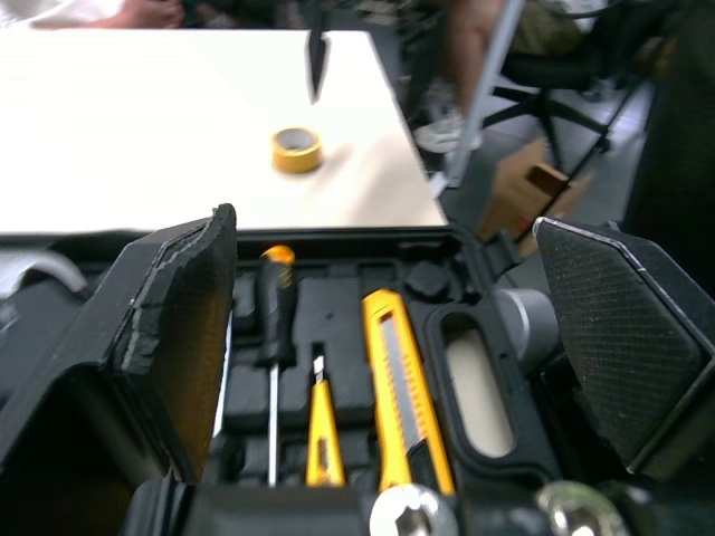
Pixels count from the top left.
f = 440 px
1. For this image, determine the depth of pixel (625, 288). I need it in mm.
From where the picture was taken, pixel (625, 288) is about 69 millimetres away.
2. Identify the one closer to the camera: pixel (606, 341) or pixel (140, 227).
Between pixel (606, 341) and pixel (140, 227), the lens is nearest to pixel (606, 341).
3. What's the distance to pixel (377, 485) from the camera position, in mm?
The depth of pixel (377, 485) is 211 millimetres.
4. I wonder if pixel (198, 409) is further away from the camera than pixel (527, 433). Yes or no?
no
